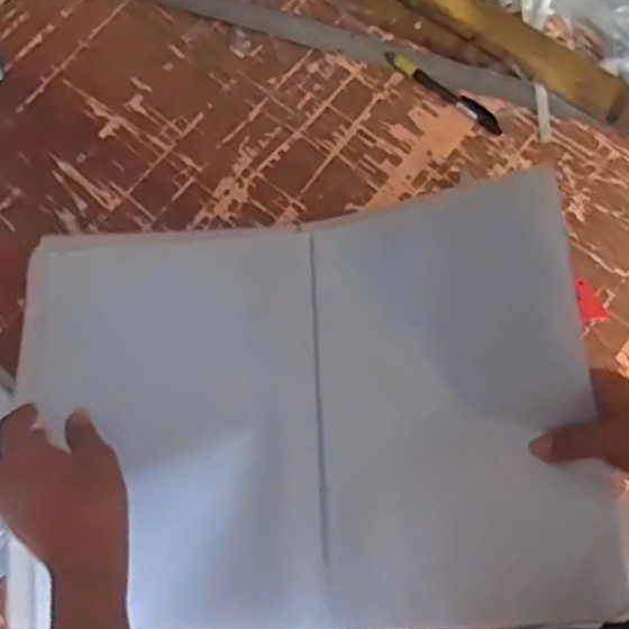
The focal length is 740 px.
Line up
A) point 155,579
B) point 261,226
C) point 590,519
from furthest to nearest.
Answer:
1. point 261,226
2. point 155,579
3. point 590,519

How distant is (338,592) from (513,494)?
16.2cm

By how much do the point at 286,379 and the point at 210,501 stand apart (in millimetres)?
119

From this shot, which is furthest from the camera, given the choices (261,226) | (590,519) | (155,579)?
(261,226)

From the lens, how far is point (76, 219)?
2.358 ft

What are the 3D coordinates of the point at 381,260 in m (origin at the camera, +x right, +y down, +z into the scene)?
(0.057, -0.045, 0.624)

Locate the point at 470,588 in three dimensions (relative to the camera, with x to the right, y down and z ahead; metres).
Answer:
(0.123, 0.216, 0.567)

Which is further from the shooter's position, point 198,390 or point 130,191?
point 130,191

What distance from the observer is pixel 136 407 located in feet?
2.056

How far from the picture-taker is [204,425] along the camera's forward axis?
2.073 ft

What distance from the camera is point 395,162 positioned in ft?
2.323

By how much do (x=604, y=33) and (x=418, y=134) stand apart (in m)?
0.212

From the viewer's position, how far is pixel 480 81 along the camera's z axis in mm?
717

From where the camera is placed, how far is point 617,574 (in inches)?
20.34

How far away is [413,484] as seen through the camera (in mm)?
596

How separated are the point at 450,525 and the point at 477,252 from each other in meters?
0.219

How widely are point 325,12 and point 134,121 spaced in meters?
0.217

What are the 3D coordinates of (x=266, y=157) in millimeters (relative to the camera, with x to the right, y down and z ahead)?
(-44, -148, 721)

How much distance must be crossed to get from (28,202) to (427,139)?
37.9 centimetres

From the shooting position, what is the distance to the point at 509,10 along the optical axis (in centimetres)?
73.7

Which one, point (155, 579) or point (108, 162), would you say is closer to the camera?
point (155, 579)

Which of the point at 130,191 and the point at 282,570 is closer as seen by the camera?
the point at 282,570

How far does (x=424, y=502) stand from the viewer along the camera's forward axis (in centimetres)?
59.2
